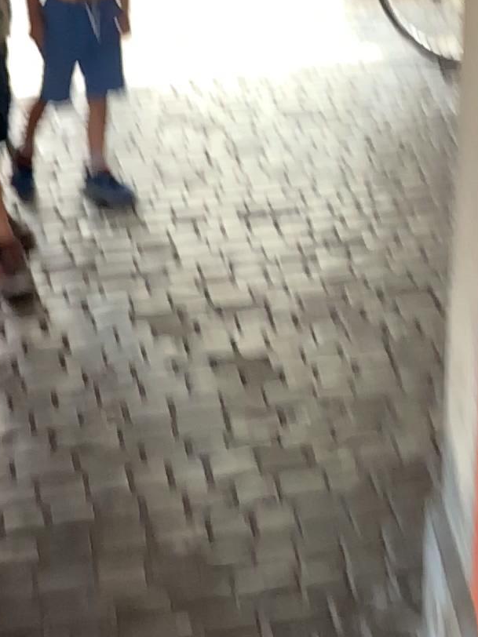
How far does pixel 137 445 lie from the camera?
8.81 feet

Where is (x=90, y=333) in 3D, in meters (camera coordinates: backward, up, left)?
(-3.17, -0.04, 0.37)

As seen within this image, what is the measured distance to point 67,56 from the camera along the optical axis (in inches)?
143

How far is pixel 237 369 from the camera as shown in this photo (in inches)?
117

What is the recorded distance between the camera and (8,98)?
11.2ft

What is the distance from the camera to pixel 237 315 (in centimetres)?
324

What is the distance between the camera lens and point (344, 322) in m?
3.19

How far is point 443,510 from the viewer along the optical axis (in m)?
1.85

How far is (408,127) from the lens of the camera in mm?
4605

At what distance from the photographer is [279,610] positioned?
2181 millimetres
